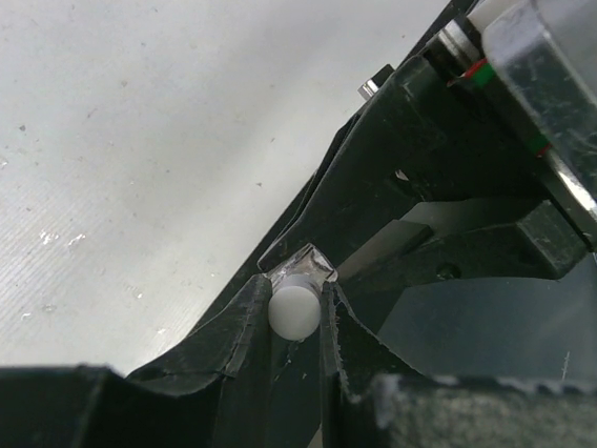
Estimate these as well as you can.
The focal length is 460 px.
So how far away from us is the spot at (317,258) in this picture?
About 19.5 cm
Of the two, the spot at (274,263) and the spot at (140,74), which one is farther back?
The spot at (140,74)
Is the spot at (367,176) less than 22 cm out from the lens? Yes or no?
Yes
Quick one: depth of the spot at (134,37)?
About 43.5 cm
How far back from the lens is the spot at (149,53)?
About 43.9 cm
Tell me how far into the scene the spot at (57,43) sits, measured from the camera.
About 40.9 cm
